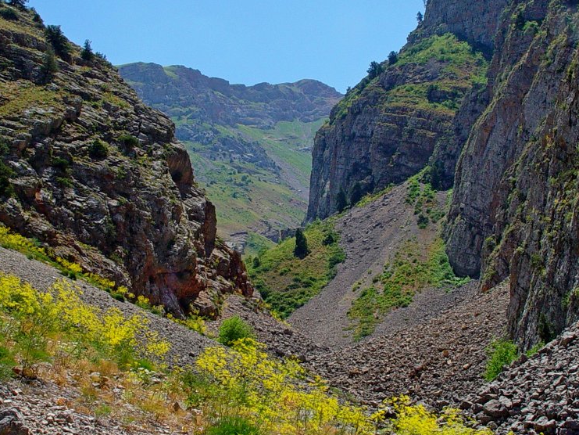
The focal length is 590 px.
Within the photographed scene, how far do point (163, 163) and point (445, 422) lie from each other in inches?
1525

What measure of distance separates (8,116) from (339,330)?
46.1 metres

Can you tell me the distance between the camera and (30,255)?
31.1m

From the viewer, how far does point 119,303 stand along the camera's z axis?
3013 centimetres

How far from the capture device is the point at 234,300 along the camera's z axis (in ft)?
161

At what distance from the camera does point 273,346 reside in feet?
132

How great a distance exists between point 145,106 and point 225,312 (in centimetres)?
2020

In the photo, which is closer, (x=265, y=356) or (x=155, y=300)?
(x=265, y=356)

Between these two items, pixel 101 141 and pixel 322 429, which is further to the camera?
pixel 101 141

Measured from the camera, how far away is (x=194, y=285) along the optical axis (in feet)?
145

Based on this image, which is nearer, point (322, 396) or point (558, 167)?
point (322, 396)

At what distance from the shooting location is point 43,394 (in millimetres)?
11135

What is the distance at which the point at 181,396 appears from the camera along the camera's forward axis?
14.3m

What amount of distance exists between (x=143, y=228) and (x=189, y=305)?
657 centimetres

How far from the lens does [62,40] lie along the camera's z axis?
52.2m

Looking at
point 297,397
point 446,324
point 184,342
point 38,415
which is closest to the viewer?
point 38,415

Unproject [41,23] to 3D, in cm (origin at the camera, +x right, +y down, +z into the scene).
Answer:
(-2224, -1760, 5553)

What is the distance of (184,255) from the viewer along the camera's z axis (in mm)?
43321

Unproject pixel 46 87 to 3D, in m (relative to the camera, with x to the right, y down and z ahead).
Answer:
(-17.90, -9.69, 45.68)

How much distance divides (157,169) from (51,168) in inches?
323

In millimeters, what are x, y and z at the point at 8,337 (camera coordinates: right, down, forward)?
(-5735, 2460, 12911)

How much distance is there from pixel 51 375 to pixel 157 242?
3034cm

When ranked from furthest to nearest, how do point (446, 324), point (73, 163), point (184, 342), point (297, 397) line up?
1. point (446, 324)
2. point (73, 163)
3. point (184, 342)
4. point (297, 397)
